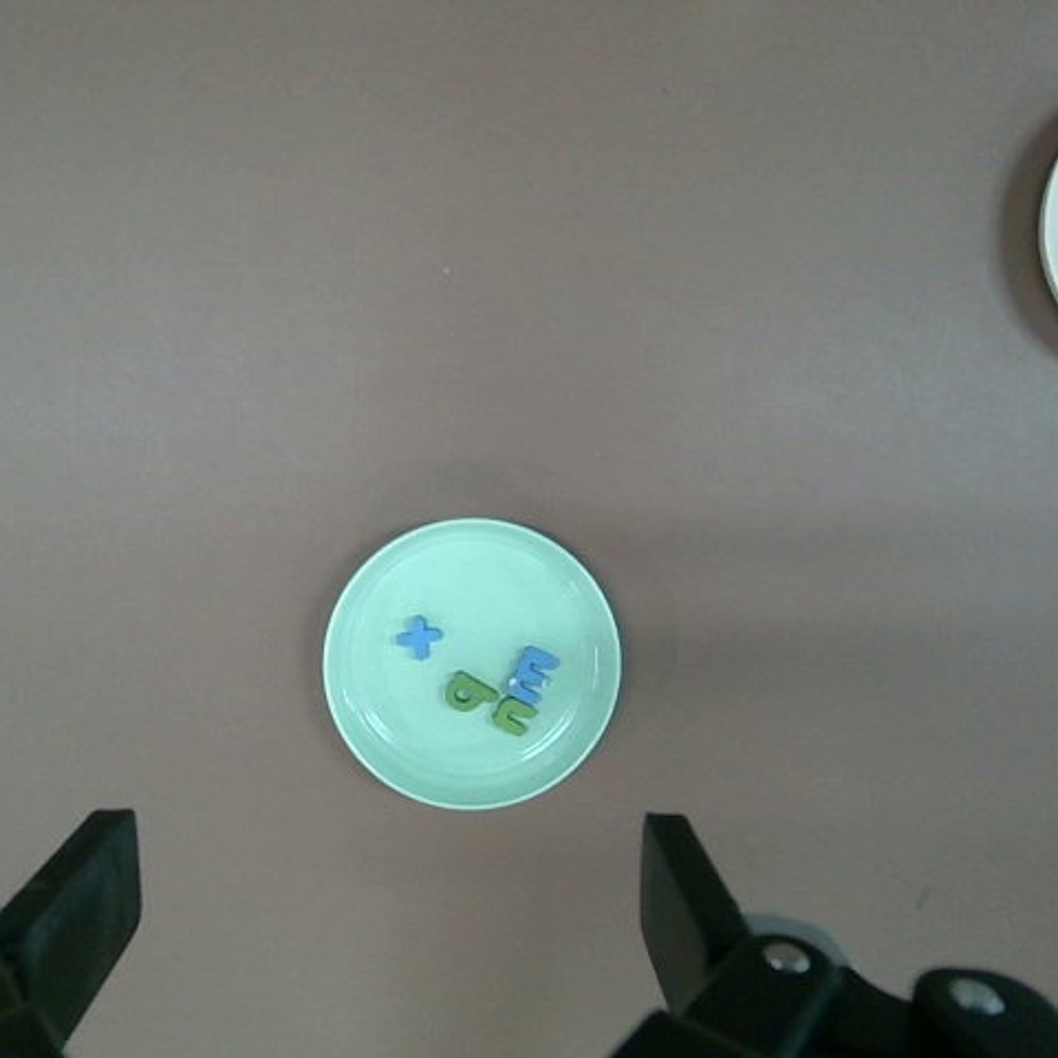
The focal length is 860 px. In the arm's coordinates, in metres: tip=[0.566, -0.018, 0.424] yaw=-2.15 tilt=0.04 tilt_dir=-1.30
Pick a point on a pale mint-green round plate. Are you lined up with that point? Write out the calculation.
Pale mint-green round plate: pixel (488, 583)
Going straight down, the gripper lands at: (414, 592)
Offset right in the image ≈ 0.051 m
Offset up in the image ≈ 0.006 m
Image right, in the arm's axes = (cos(yaw), sin(yaw)) = (cos(-2.15), sin(-2.15)) = (-0.547, -0.837)
Image up, in the arm's axes = (-sin(yaw), cos(yaw)) = (0.837, -0.547)
Move = offset right * image right + offset up * image up = 0.051 * (-0.547, -0.837) + 0.006 * (0.837, -0.547) = (-0.023, -0.046) m
New position = tip + move = (0.566, -0.018) + (-0.023, -0.046) = (0.543, -0.064) m
Length of the move = sqrt((-0.023)^2 + (-0.046)^2) = 0.051 m
Lined up (within 0.02 m)? 0.051 >= 0.02, so no
